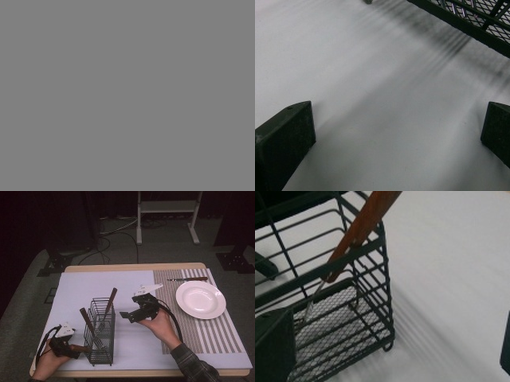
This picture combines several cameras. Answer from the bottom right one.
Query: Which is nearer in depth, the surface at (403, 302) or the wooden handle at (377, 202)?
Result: the wooden handle at (377, 202)
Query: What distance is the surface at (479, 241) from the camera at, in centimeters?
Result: around 32.5 cm
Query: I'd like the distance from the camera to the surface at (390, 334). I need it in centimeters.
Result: around 21.1 cm
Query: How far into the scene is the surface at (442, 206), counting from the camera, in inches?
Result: around 15.1 in
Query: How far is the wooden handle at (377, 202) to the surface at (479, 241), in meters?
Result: around 0.245 m
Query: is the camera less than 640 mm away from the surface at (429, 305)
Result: yes
